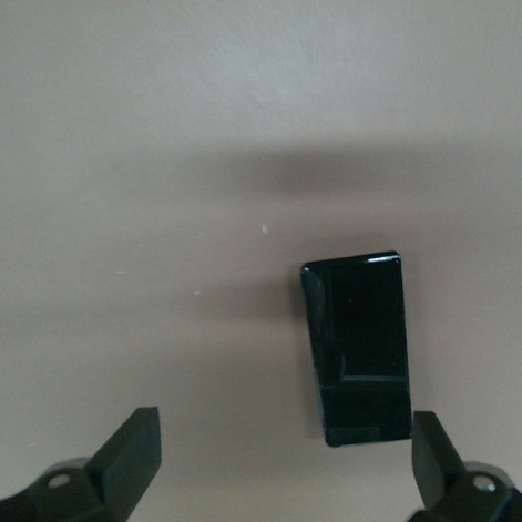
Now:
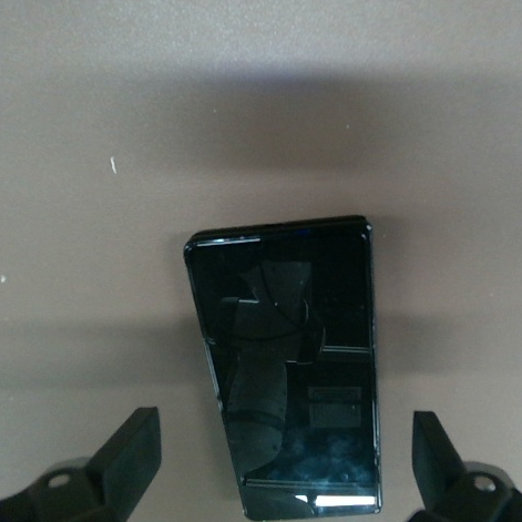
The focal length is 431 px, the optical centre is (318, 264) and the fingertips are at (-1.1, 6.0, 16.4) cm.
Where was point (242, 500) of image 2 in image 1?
[325, 435]
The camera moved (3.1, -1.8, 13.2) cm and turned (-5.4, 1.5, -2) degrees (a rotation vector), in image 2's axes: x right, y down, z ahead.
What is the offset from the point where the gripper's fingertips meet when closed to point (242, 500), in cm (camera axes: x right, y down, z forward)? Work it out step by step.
Match in image 1: (325, 435)
Lens distortion: small
Without the rotation = (325, 435) rotated by (5.4, -1.5, 2) degrees = (309, 390)
Parallax in y = 390 - 500 = -110 px
Pixels from centre = 390 - 264 = 126 px
Depth = (focal length × move down - pixels from centre × move ahead) / parallax = (431 × (-1.8) - 126 × 13.2) / (-110) = (-775.8 - 1663.2) / (-110) = -2439 / (-110) = 22.2 cm
Right of the camera ≈ -4.0 cm
Down from the camera ≈ 12.3 cm
Offset = (right, down, depth) - fingertips = (-4.0, 12.3, 22.2) - (-1.1, 6.0, 16.4) = (-2.9, 6.3, 5.8) cm
Would closing now pinch that exact spot? no
